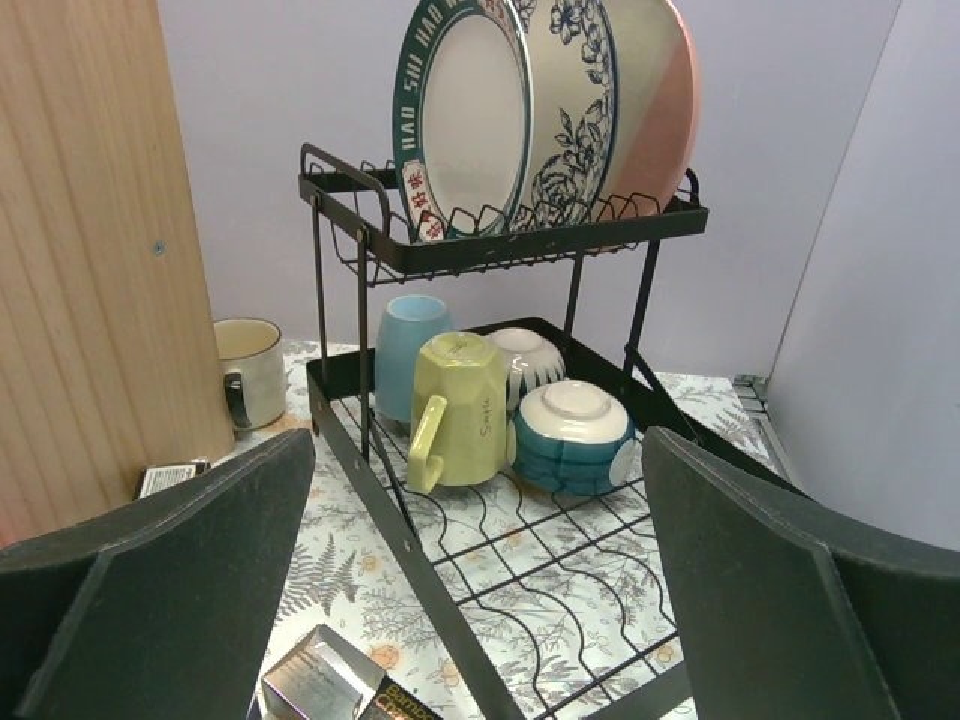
> Shifting my gaze from the yellow-green mug at pixel (458, 446) to the cream mug at pixel (248, 341) in this shot, do my eyes move right or left?
left
> Reading this image like a line of Arabic text, which would you reach first, the yellow-green mug at pixel (458, 446) or the cream mug at pixel (248, 341)?
the yellow-green mug
